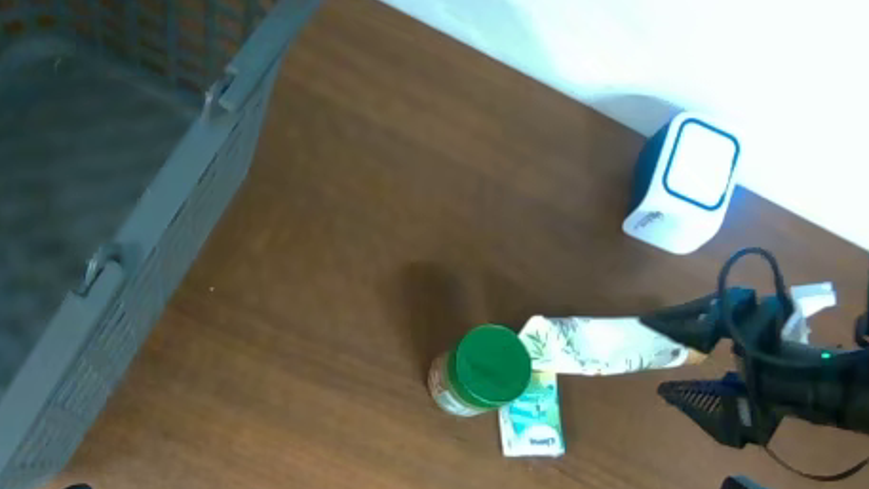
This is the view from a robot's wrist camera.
Q: What's your best estimate of how long the jar is?
A: 3.7 inches.
Q: From this photo, how wide is the jar?
A: 2.3 inches.
Q: Between the jar and the white barcode scanner, what's closest to the camera?
A: The jar.
